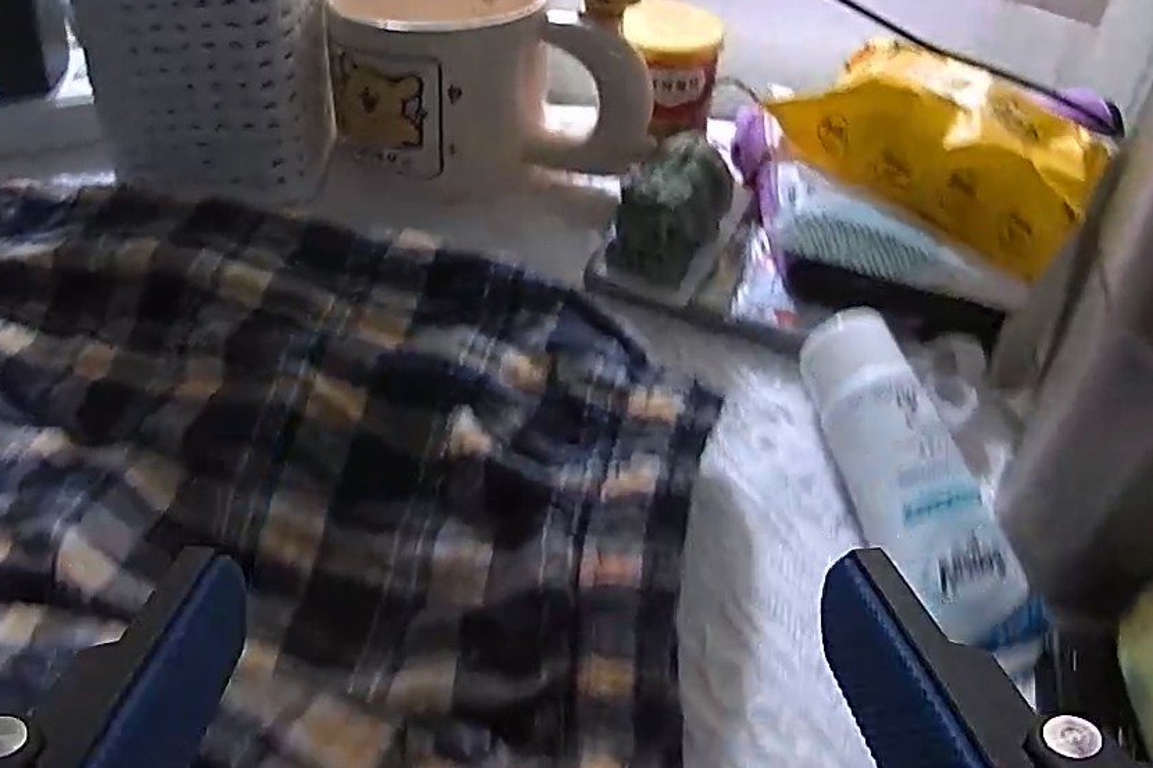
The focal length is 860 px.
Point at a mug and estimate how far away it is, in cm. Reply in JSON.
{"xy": [438, 49], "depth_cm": 31.3}
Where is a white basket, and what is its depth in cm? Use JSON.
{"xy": [206, 56], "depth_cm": 30.1}
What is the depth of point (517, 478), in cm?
21.8
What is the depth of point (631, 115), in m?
0.335
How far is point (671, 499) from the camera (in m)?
0.211
